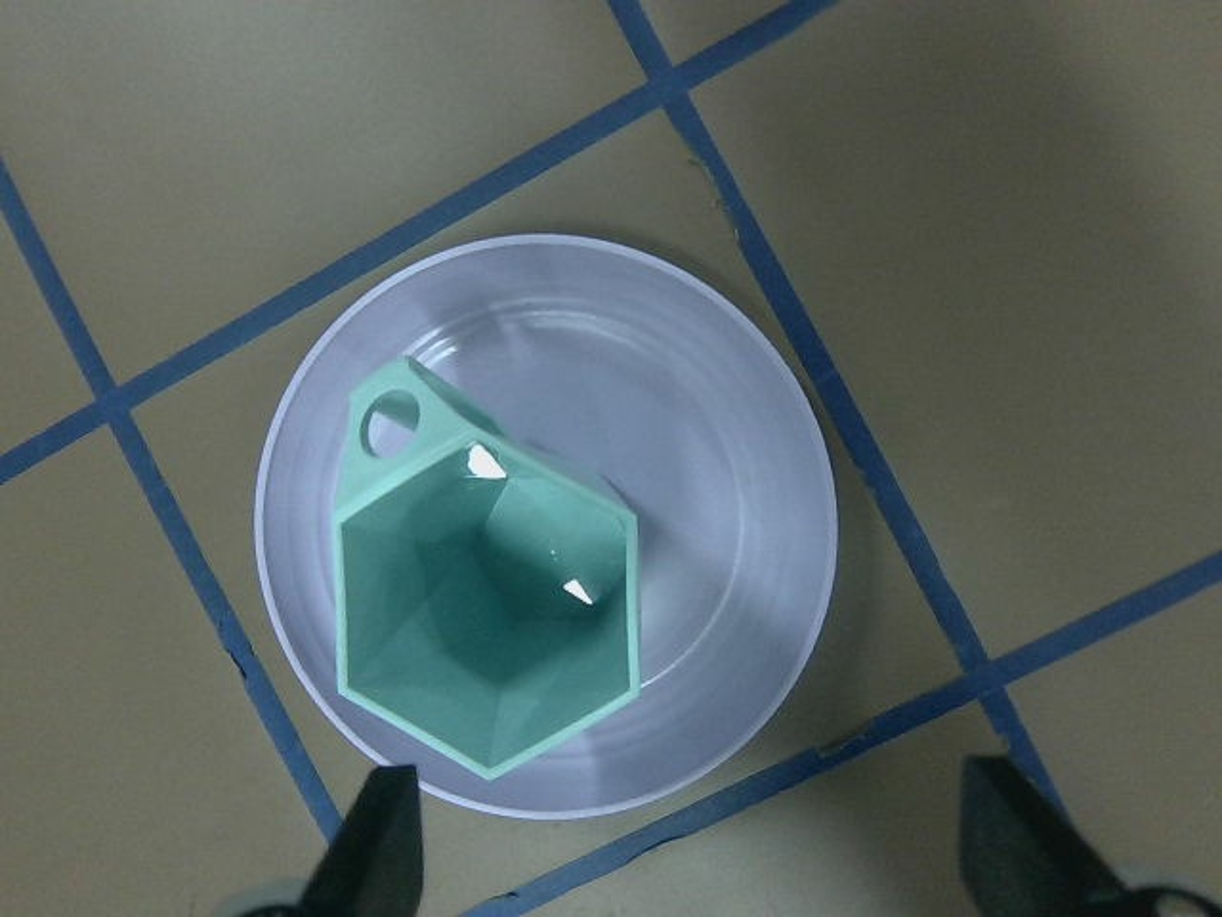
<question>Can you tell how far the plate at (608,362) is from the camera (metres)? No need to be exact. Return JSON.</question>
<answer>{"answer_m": 0.31}</answer>
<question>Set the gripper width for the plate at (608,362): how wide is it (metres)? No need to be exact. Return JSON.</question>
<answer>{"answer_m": 0.20}</answer>
